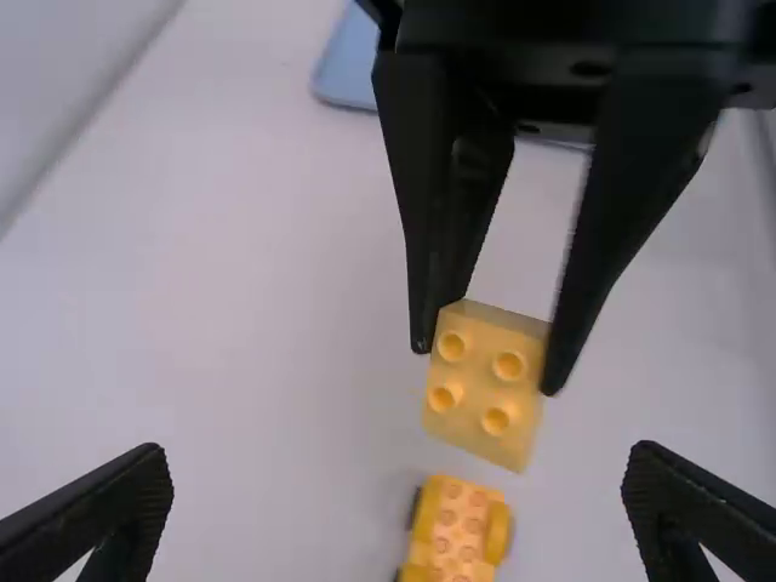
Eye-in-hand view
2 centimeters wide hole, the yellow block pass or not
no
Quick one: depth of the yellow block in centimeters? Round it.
It's 12 centimeters away.
